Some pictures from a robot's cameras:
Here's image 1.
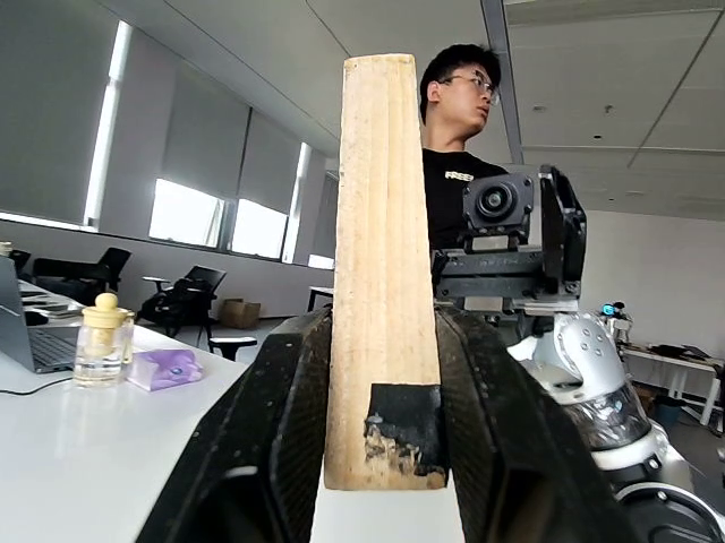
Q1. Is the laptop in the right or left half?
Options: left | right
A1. left

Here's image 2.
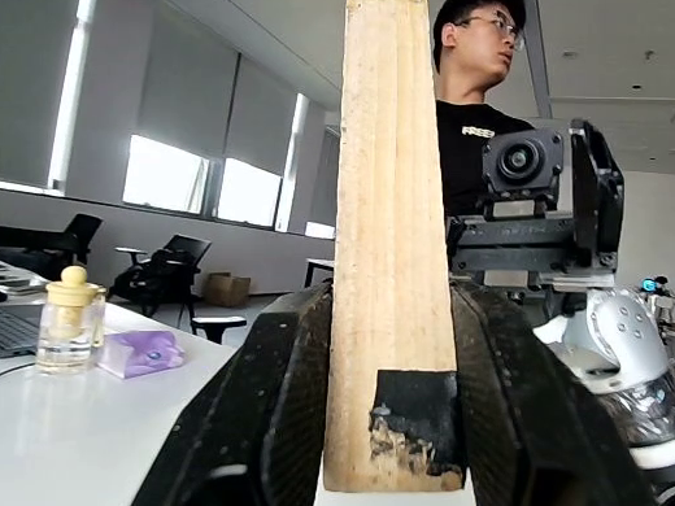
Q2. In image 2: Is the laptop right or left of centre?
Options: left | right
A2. left

